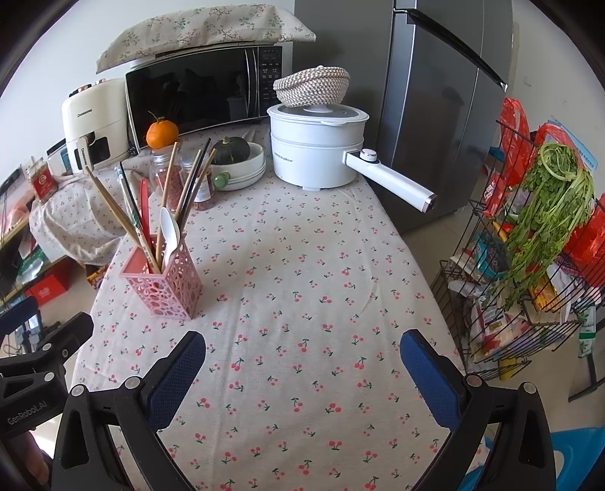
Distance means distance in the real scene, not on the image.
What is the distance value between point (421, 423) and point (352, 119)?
20.40 inches

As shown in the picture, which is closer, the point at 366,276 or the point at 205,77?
the point at 366,276

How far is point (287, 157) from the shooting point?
469 mm

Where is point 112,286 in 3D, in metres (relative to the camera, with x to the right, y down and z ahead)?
(-0.352, 0.038, 0.319)

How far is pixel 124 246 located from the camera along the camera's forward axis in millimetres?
384

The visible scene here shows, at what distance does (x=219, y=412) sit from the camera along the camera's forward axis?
21.4 cm

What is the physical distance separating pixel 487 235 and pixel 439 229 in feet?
2.205

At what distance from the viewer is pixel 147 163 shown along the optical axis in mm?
522

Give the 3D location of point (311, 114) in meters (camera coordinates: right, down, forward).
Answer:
(0.014, -0.325, 0.424)

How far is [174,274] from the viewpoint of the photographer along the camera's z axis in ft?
0.816

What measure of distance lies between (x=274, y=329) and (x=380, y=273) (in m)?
0.190

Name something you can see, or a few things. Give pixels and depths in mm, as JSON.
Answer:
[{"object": "squash", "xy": [236, 159], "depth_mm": 477}, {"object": "pink perforated utensil holder", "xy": [163, 284], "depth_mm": 234}, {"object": "woven basket", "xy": [311, 86], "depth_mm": 369}, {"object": "cherry-print tablecloth", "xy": [303, 287], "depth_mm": 342}, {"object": "white electric pot", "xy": [318, 151], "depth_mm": 436}, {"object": "white spoon", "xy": [169, 235], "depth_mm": 233}]

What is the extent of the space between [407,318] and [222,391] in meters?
0.262

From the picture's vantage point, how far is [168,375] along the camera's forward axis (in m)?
0.070

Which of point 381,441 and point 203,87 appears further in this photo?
point 203,87

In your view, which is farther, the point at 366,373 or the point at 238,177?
the point at 238,177

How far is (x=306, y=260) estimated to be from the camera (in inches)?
14.97

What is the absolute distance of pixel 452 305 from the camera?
0.440 m
